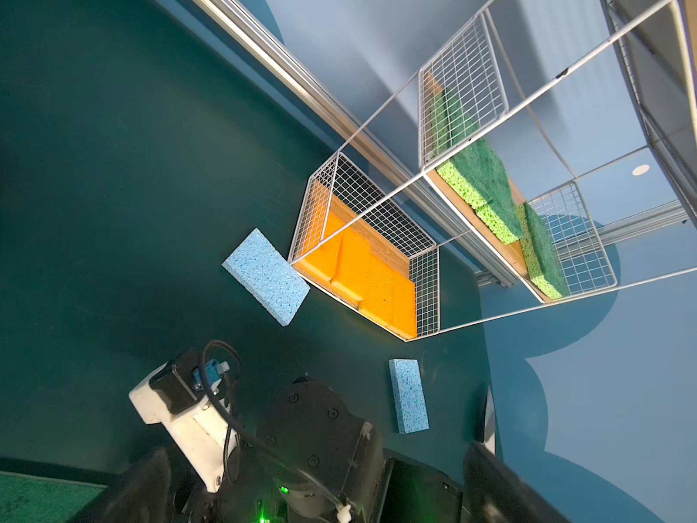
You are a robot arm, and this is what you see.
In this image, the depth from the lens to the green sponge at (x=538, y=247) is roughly 37.7 centimetres.
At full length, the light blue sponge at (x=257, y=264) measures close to 11.4 centimetres.
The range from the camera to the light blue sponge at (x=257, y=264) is 39.4 centimetres.
